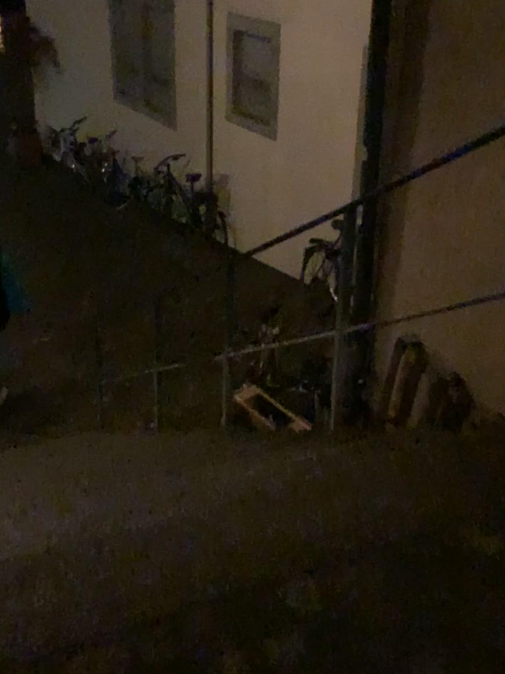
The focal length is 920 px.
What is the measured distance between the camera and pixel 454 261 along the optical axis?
4.67m

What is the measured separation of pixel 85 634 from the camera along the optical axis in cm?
173

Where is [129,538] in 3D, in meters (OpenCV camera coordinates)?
(-0.27, 0.44, 1.98)

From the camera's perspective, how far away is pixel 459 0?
4.25m

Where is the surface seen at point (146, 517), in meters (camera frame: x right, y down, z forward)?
(-0.25, 0.42, 2.14)

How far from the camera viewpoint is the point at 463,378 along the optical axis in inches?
188

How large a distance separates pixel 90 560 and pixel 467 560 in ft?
2.62

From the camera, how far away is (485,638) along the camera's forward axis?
68.4 inches

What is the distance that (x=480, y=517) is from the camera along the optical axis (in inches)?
82.5

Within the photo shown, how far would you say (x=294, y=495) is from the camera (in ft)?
7.45

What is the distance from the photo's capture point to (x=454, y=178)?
14.9 feet

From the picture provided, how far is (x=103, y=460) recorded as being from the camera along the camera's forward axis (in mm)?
3689

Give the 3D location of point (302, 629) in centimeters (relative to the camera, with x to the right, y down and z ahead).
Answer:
(10, 56, 175)
